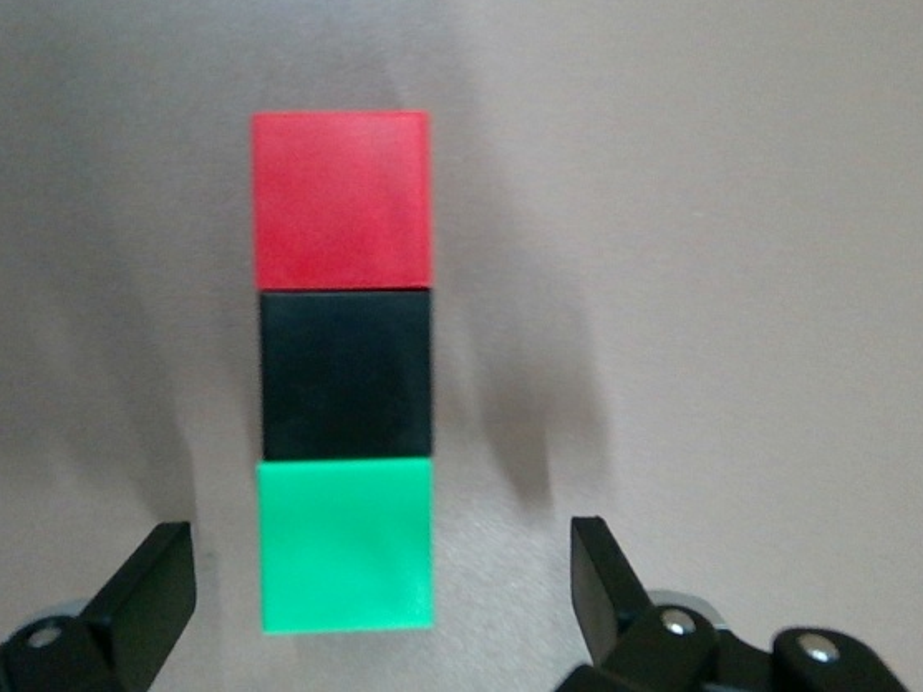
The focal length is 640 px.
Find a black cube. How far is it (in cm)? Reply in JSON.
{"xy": [347, 374], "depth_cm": 12.4}
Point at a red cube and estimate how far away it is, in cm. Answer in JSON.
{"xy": [343, 197], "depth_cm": 12.2}
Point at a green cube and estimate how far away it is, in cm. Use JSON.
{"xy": [347, 545], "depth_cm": 12.5}
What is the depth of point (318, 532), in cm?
12.4
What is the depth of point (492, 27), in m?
0.162
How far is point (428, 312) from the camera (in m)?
0.124
